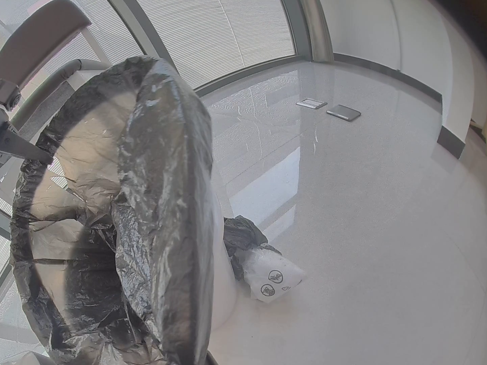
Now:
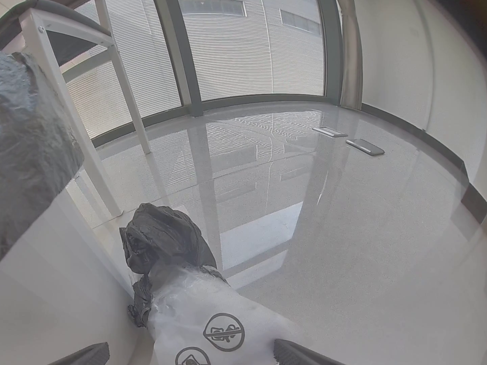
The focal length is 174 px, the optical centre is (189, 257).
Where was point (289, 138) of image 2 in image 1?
[280, 121]
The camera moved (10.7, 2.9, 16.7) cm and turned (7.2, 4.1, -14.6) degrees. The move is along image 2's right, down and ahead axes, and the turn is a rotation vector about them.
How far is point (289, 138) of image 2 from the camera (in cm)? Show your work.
Match in image 1: (280, 121)
Lens distortion: too large to triangulate
Depth by eye ≈ 46.3 cm
